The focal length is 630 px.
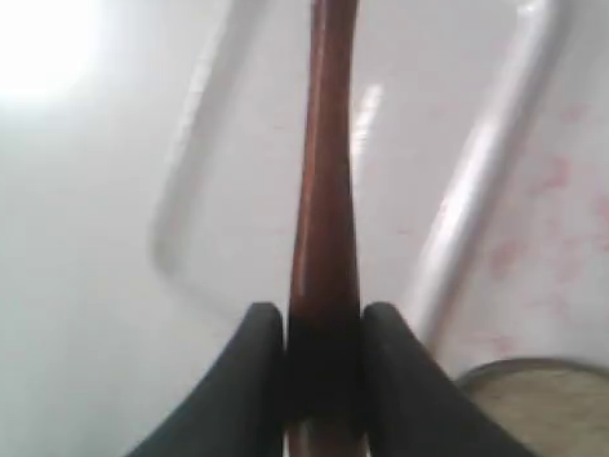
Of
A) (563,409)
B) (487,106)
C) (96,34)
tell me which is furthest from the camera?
(96,34)

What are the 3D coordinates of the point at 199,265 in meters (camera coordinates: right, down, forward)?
(-0.067, 0.023, 0.407)

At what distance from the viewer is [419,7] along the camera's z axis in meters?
0.347

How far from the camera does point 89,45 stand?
0.488 metres

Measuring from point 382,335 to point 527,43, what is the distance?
0.824 feet

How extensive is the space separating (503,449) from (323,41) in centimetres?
7.4

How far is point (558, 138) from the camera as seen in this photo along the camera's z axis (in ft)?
0.994

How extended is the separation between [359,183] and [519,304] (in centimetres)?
10.6

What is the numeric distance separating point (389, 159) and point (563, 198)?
0.301ft

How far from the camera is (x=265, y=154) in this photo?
388mm

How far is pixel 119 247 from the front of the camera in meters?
0.449

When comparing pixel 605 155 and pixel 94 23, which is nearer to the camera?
pixel 605 155

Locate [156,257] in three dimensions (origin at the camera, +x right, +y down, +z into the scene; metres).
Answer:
(-0.098, 0.019, 0.424)

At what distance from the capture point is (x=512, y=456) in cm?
7.3

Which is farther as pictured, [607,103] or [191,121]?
[191,121]

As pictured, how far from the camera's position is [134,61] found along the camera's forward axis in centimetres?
46.1

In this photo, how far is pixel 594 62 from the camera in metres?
0.300

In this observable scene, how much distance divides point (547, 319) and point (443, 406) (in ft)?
0.759

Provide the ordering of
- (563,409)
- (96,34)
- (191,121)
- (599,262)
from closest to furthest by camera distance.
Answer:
(563,409), (599,262), (191,121), (96,34)

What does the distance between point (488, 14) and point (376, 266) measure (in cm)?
14.3

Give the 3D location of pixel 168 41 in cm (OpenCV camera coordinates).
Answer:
(-9.5, -13.1, 44.6)

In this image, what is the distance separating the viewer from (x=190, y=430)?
79mm
